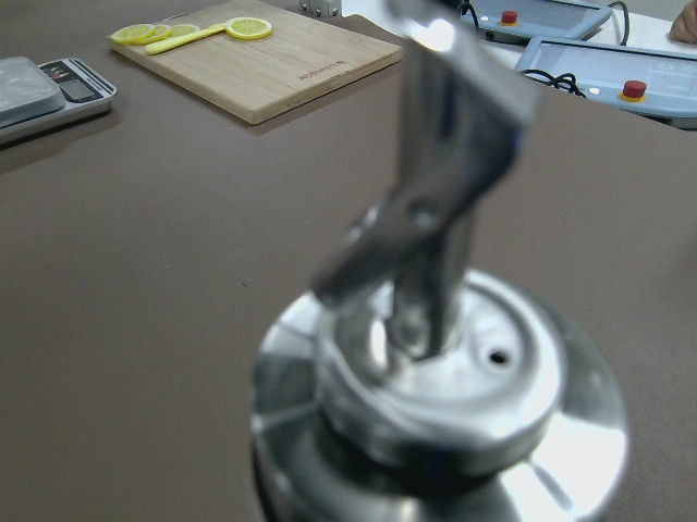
How far does the camera sit from the point at (577, 460) in inches? Return JSON.
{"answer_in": 5.8}

Depth-wise, how much farther is the point at (591, 92) than the point at (88, 319) in inches? Return JSON.
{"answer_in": 15.5}

Which sits closer to the camera, the point at (75, 159) or the point at (4, 489), in this frame? Return JSON.
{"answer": "point at (4, 489)"}

